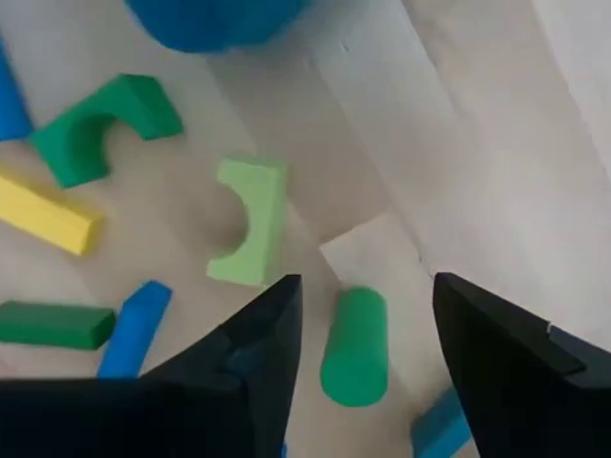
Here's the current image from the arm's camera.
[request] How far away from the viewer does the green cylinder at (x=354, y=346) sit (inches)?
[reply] 7.1in
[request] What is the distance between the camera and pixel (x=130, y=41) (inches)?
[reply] 8.3in
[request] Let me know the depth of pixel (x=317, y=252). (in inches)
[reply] 8.9in
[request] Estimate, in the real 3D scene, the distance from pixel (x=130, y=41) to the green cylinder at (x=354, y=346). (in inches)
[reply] 7.2in
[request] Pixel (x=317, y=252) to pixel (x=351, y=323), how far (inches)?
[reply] 1.8in
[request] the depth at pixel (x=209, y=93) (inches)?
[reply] 8.3in
